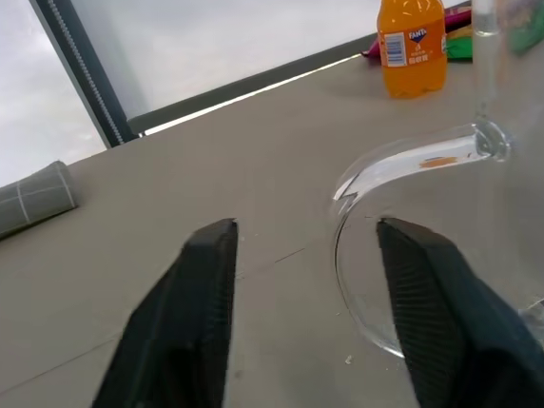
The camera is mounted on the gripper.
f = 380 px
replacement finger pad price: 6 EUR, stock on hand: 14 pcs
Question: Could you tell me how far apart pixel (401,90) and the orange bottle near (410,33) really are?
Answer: Somewhere around 5.4 centimeters.

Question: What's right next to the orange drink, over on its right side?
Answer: Some pink and green items are right next to the orange drink.

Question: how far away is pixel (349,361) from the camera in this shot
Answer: Around 13.2 centimeters.

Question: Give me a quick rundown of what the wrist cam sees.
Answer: Two dark ridged gripper fingers reach in from the bottom over a flat grey-beige surface, with a clear transparent piece with a curved edge on the right. Further back there's a small bottle of orange drink near some pink and green items, and a grey object with light lines at the left edge. Behind it all is a pale, bright background with a dark frame.

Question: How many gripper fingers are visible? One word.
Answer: Two

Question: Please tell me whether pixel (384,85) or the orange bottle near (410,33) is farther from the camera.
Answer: Pixel (384,85) is the more distant one.

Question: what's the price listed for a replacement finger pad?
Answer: 6 EUR

